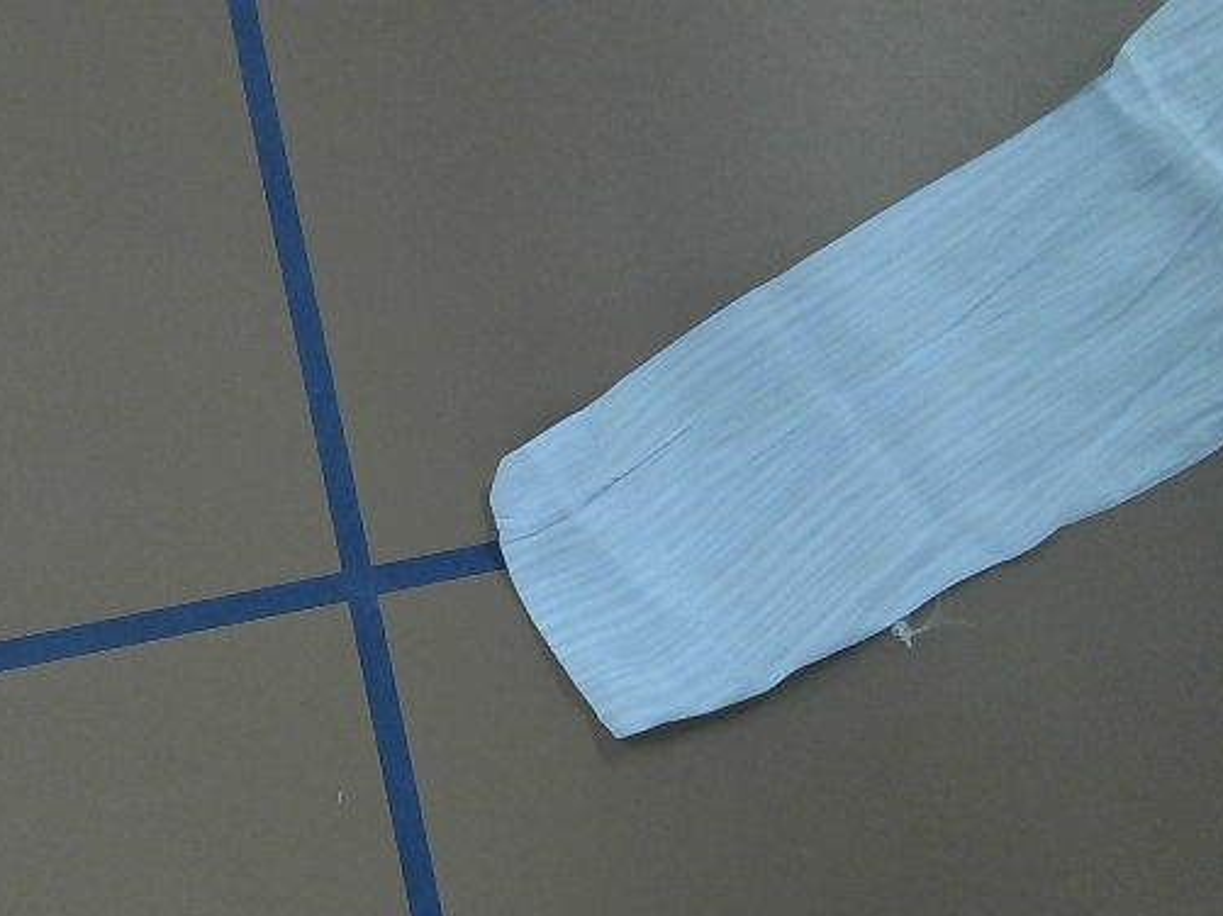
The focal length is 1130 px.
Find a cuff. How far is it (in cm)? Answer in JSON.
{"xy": [819, 522], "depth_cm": 38.9}
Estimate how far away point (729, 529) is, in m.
0.387
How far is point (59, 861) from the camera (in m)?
0.364
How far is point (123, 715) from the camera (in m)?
0.371
